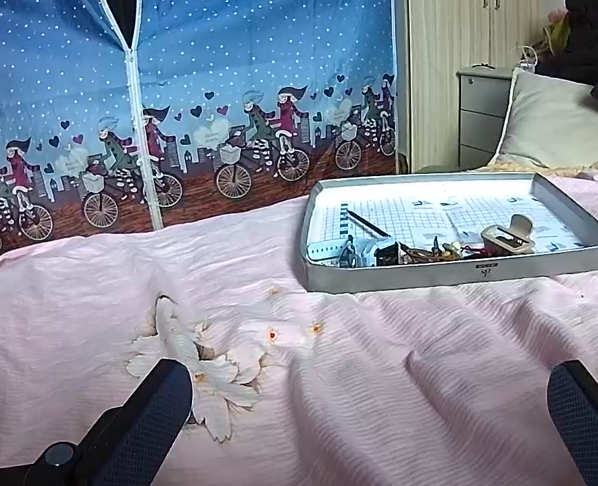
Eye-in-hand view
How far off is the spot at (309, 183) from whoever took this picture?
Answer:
About 120.9 centimeters.
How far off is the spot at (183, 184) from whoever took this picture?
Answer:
About 107.1 centimeters.
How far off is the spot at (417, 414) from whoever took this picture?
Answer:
About 26.9 centimeters.
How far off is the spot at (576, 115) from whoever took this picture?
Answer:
About 81.9 centimeters.
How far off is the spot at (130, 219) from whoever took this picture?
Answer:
About 106.2 centimeters.
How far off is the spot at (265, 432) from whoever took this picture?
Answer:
About 26.8 centimeters.
